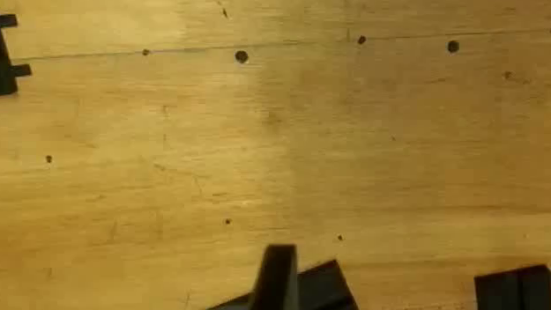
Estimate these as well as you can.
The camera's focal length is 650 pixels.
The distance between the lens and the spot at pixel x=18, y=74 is five hundred one millimetres.
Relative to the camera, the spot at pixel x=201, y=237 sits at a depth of five hundred thirty-eight millimetres.
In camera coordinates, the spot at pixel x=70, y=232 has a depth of five hundred forty-two millimetres.
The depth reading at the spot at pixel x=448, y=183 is five hundred fifteen millimetres.
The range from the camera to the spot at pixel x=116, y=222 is five hundred thirty-seven millimetres.
